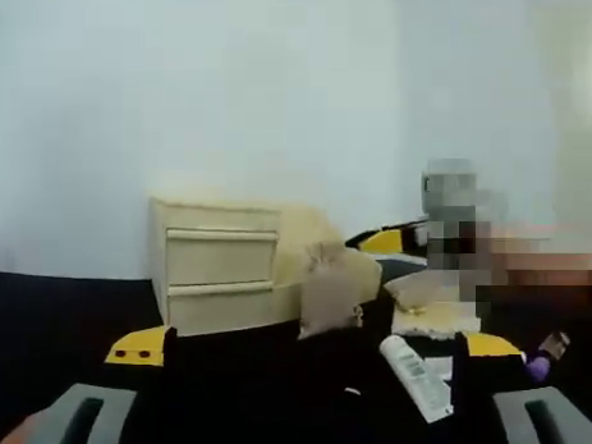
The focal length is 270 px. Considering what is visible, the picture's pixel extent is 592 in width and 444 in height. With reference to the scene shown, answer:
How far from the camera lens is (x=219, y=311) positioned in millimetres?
286

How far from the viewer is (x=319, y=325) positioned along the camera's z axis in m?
0.30

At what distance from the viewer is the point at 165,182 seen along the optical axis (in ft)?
1.41

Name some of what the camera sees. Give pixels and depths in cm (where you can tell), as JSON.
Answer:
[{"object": "black table", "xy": [13, 326]}, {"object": "white cosmetic tube", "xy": [414, 375], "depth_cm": 19.8}]

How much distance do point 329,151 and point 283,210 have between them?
201 millimetres

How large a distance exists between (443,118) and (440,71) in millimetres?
168

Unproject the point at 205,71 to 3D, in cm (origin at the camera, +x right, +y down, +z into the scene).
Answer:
(-17.5, -28.0, 43.5)

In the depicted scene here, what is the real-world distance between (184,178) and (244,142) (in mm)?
139

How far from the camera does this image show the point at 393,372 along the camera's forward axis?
0.737 feet

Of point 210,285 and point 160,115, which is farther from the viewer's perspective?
point 160,115

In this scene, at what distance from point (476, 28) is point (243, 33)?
2.326 feet

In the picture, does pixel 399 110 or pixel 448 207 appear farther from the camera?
pixel 399 110

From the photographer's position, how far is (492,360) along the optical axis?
2.77 inches

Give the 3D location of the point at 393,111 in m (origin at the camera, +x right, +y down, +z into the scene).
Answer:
(0.307, -0.351, 0.778)

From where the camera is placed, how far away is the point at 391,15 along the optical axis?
0.74 m

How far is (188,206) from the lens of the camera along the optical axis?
0.25 m

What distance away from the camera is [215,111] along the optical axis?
0.46m

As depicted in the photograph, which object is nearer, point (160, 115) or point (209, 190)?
point (160, 115)
